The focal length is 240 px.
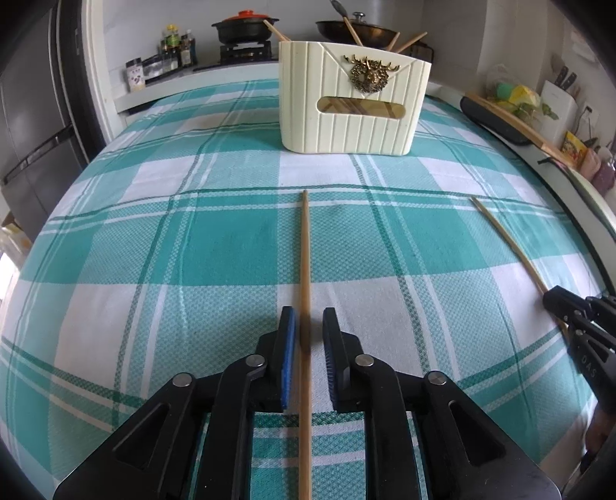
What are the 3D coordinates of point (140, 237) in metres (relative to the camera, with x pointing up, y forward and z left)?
(0.014, 0.162, 0.136)

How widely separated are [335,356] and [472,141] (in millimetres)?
490

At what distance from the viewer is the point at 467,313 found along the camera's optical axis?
130 mm

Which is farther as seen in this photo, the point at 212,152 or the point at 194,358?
the point at 212,152

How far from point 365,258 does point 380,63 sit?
187 millimetres

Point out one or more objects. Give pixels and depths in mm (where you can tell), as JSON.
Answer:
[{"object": "fridge", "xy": [34, 115]}, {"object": "wooden chopstick", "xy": [305, 250], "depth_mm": 157}, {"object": "cream utensil holder", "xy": [352, 102], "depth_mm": 200}, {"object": "black pot", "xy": [241, 27]}]

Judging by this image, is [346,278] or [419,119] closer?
[346,278]

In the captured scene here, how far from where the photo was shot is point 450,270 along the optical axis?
0.152m

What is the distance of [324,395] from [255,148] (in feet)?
0.832

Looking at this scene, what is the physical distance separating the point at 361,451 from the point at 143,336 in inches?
5.35

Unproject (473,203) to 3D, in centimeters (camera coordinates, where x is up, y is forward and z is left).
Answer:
(5.6, 20.9, -18.4)

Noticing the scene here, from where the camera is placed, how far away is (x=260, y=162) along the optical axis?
0.231 metres

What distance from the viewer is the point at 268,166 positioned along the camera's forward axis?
22.6 centimetres

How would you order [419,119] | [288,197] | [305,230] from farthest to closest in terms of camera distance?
[419,119]
[288,197]
[305,230]

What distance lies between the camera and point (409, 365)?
0.111 metres

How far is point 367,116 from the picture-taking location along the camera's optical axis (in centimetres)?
21.3

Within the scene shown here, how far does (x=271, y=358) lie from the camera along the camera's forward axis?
0.263 ft

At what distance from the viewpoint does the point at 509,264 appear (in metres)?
0.158
